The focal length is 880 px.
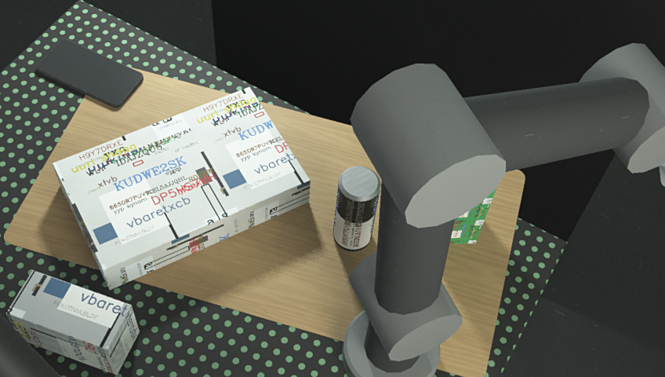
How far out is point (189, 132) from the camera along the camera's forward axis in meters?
1.224

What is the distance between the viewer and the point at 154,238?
1128 mm

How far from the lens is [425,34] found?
5.257 feet

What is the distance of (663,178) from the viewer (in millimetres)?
1000

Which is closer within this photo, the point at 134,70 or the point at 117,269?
the point at 117,269

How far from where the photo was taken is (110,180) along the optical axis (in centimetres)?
117.3

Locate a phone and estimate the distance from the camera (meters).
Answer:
(90, 73), 1.333 meters

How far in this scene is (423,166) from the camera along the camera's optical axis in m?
0.668

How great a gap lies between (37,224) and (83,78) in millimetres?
254

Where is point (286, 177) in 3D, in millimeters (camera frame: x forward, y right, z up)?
(1192, -62, 15)

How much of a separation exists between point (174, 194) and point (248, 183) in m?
0.100

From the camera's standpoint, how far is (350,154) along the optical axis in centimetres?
128.6

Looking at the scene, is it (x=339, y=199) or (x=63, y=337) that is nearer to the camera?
(x=63, y=337)

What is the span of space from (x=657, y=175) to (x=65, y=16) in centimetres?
152.9

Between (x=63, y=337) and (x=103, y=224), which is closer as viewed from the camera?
(x=63, y=337)

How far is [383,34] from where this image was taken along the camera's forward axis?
5.447 ft

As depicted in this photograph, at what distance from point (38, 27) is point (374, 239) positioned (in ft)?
5.117

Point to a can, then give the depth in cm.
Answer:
[356, 208], 110.1 cm

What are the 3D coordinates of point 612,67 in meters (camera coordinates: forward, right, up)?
(0.895, 0.285, 0.122)

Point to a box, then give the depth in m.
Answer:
(74,322), 1.034 m
